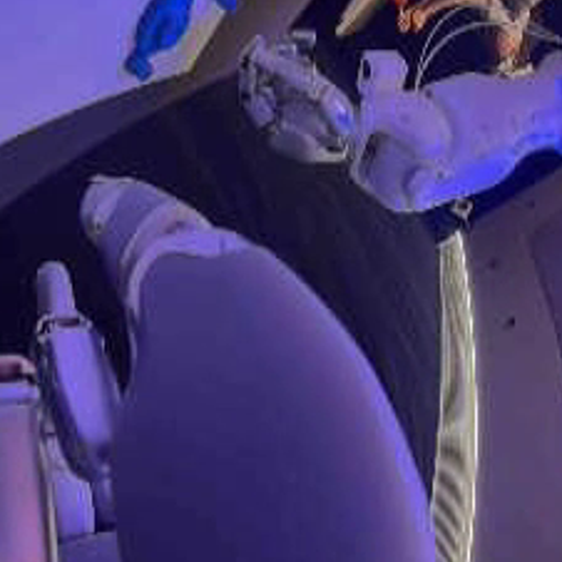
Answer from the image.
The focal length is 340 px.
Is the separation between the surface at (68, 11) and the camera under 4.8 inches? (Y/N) N
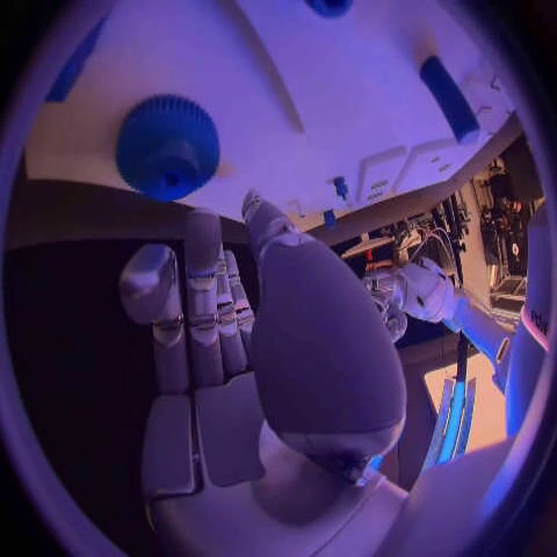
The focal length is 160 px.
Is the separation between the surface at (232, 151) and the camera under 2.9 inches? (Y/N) N
